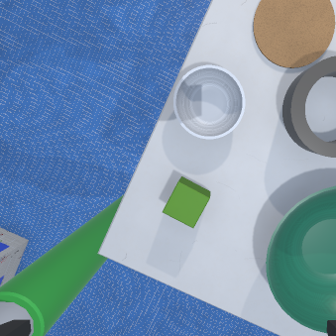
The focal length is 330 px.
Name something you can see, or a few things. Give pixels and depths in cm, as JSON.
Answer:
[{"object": "coaster", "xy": [293, 24], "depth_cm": 37.0}, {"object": "bowl", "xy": [209, 102], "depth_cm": 39.5}, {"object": "block", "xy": [186, 202], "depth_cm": 37.7}]

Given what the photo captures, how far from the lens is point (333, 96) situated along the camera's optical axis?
0.376 metres

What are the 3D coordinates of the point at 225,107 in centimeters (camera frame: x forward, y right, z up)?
(39.3, 6.8, 7.1)

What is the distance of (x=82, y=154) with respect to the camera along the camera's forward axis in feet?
4.512

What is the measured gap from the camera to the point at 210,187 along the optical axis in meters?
0.412

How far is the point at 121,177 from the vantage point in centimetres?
136.5

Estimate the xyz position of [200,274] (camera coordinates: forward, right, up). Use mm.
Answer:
(428, 43, -139)

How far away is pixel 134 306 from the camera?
143.2 cm

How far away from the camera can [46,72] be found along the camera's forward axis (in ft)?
4.443

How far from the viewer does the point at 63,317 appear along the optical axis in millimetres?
1484

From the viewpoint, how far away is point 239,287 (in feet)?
1.387

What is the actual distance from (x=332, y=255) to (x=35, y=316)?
0.390m
